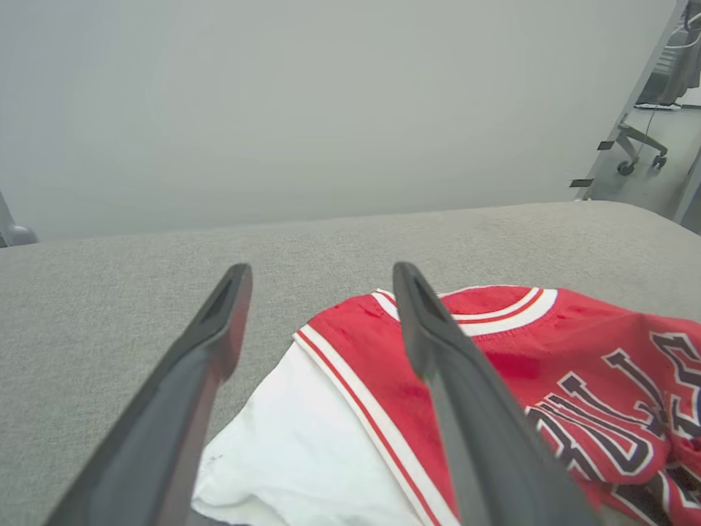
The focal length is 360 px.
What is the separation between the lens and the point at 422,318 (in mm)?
87

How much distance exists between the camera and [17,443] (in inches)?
7.31

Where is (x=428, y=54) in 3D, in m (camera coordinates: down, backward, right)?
(-0.338, -0.578, 0.125)

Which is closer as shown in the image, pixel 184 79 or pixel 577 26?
pixel 184 79

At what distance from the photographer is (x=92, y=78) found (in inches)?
17.36

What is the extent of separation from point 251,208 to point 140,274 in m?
0.355

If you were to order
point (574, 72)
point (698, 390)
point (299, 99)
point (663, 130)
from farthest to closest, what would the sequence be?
point (663, 130) → point (574, 72) → point (299, 99) → point (698, 390)

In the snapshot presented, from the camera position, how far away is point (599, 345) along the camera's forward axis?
0.236 m

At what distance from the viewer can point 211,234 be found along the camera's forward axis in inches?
15.27

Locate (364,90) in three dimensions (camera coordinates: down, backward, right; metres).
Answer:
(-0.284, -0.582, 0.022)

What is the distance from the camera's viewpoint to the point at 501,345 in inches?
10.22

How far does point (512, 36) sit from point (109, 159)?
0.693 m

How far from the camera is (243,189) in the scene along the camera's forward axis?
2.033 feet

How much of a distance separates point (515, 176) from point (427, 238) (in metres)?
0.486

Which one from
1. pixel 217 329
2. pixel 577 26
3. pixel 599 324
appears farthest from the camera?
pixel 577 26

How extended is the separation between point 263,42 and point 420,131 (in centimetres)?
31.5

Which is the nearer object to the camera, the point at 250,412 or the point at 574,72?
the point at 250,412

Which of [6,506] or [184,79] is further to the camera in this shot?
[184,79]

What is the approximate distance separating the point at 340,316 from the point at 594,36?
0.731 m

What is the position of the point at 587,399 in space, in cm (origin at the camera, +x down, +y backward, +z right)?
(8.7, -24.4, 15.0)

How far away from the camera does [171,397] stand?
2.46 inches

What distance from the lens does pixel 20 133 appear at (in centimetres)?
44.9

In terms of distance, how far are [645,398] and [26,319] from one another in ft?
1.445
